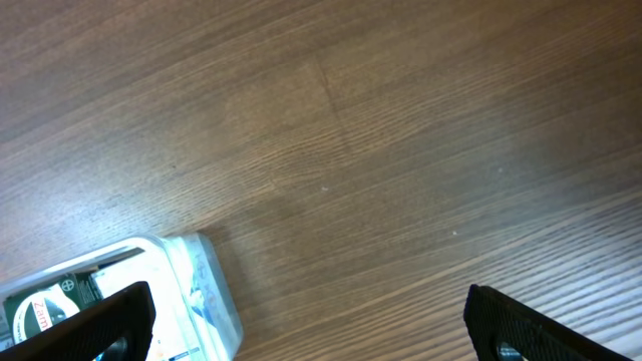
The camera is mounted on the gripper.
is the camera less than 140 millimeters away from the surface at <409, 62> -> No
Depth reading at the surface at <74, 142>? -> 310 millimeters
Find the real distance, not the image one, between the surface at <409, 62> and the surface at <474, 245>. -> 172 millimeters
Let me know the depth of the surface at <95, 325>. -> 68 millimeters
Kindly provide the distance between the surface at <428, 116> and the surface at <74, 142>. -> 334 millimeters
